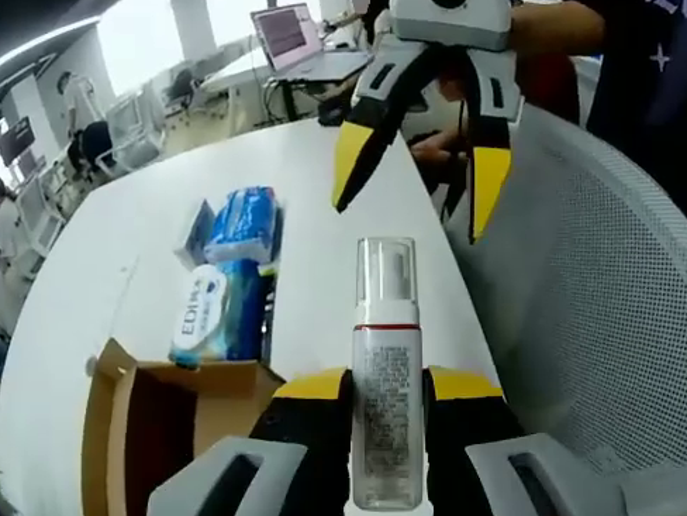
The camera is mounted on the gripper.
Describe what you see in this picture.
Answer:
My gripper is holding a bottle with a clear cap above a white table with blue packages and an open cardboard box, while another gripper with yellow tips reaches in from above in an office-like room.
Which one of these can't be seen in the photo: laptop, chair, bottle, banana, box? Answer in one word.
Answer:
Banana
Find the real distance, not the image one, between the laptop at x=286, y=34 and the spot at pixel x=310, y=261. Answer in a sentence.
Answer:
As the crow flies, the laptop at x=286, y=34 to the spot at pixel x=310, y=261 is 0.865 metres.
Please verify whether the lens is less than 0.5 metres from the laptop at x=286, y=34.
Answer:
no
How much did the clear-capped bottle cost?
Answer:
I can't tell what the bottle cost from this photo.
